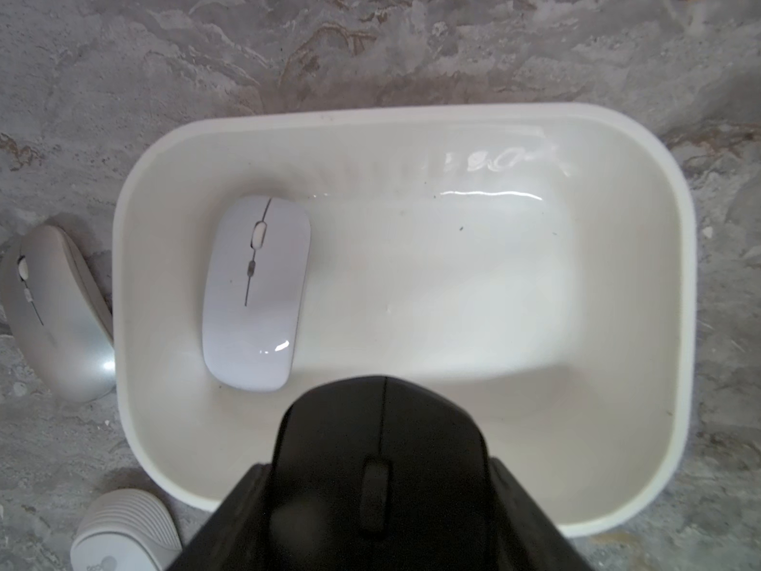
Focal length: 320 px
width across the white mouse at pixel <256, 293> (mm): 55
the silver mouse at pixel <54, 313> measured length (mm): 104
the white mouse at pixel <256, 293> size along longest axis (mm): 107
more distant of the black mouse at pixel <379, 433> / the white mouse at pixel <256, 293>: white mouse
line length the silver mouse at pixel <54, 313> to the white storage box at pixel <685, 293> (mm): 322
